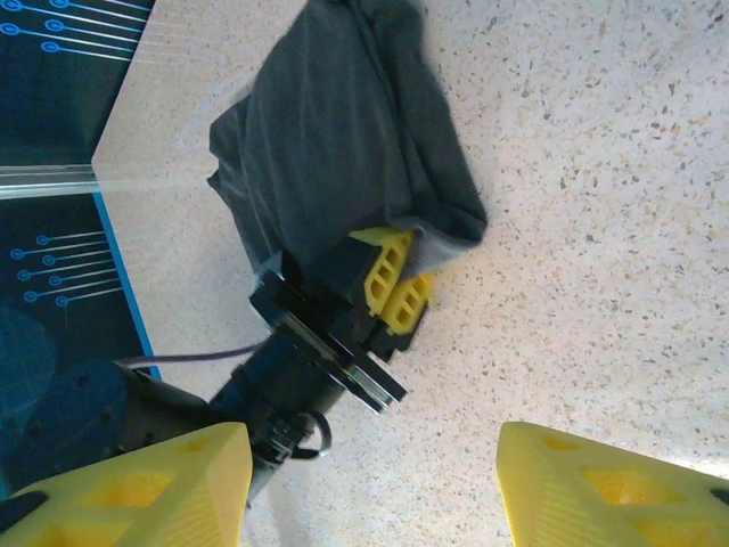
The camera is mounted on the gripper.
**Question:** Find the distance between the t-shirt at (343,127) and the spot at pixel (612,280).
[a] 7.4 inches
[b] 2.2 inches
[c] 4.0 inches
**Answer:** [a] 7.4 inches

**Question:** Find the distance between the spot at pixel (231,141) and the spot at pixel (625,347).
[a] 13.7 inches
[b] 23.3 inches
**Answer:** [a] 13.7 inches

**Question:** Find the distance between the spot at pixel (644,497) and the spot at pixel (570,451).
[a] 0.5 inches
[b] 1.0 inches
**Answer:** [a] 0.5 inches

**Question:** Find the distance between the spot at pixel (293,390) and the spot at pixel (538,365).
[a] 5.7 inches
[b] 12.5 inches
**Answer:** [a] 5.7 inches

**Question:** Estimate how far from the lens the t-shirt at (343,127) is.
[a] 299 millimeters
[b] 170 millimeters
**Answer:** [a] 299 millimeters

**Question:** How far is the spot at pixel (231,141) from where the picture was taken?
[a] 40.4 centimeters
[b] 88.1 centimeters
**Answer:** [a] 40.4 centimeters

